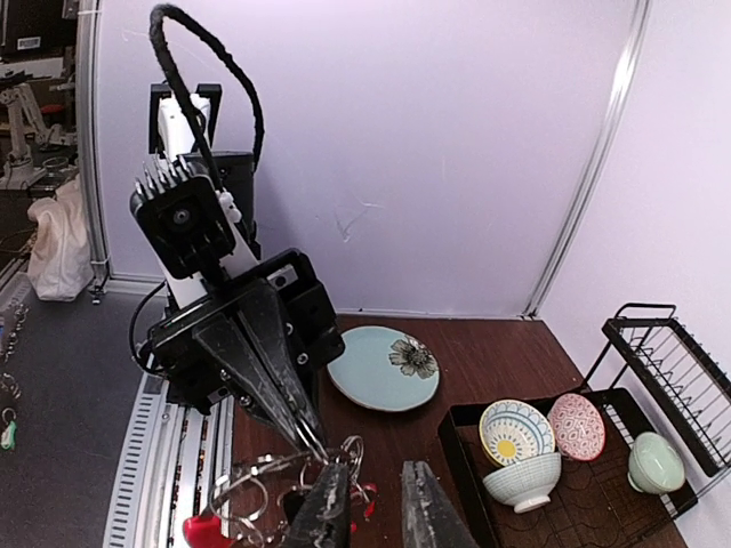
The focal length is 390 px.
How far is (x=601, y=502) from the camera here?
45.4 centimetres

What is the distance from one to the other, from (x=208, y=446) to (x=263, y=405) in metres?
0.41

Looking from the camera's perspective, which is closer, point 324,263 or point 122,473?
point 122,473

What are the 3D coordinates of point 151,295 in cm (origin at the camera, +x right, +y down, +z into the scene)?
(-41.8, 4.7, 65.7)

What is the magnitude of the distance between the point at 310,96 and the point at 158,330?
0.54 meters

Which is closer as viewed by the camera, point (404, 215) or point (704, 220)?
point (704, 220)

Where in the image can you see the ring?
[355, 449]

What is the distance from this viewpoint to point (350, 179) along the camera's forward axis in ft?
2.32

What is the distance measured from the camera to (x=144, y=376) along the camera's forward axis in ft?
1.72

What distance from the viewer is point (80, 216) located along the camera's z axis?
0.61 meters

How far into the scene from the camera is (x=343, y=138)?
661 millimetres

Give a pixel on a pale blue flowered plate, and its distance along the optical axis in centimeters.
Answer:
[383, 368], 65.7 centimeters

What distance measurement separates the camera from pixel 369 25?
1.830 ft

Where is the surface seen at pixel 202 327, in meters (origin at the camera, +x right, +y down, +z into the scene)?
(-0.080, 0.027, 0.171)

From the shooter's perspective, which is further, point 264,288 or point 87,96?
point 87,96

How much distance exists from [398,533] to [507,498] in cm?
14.6

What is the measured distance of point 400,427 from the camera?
560 millimetres

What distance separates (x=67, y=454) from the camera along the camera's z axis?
0.37 metres

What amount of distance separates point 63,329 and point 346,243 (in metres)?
0.58
